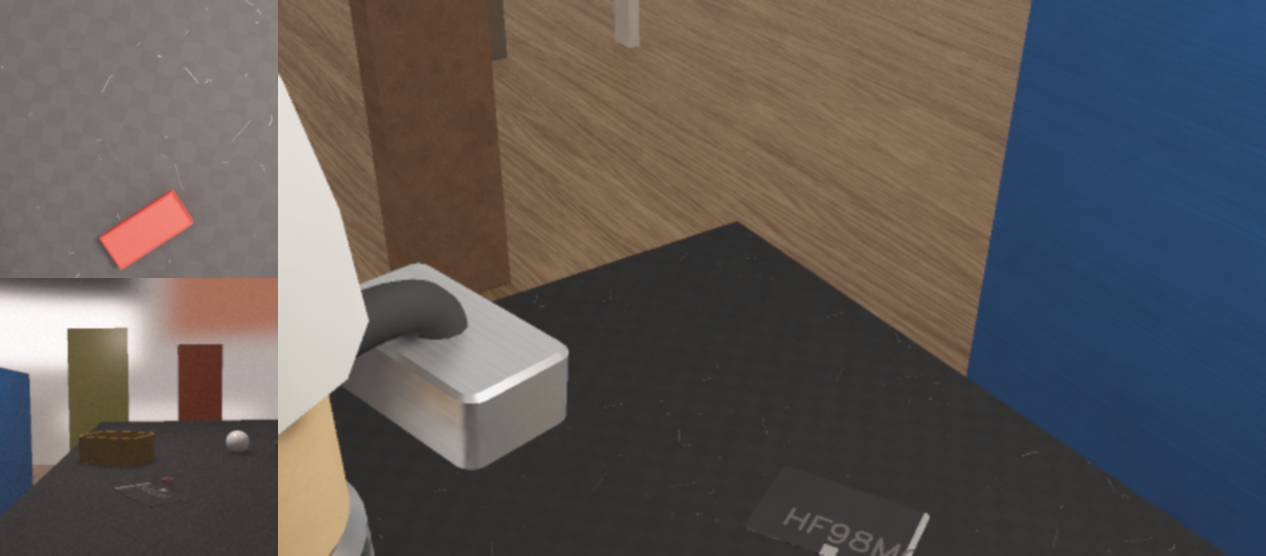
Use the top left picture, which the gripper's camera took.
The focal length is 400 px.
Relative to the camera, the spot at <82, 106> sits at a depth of 23.5cm.
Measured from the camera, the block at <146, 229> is 22.2cm away.
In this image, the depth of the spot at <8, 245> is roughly 24.4cm.
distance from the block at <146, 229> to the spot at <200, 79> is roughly 8.9cm
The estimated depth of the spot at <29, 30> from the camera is 23.7cm.
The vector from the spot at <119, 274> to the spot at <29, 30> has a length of 15.0cm.
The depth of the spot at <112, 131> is 23.3cm.
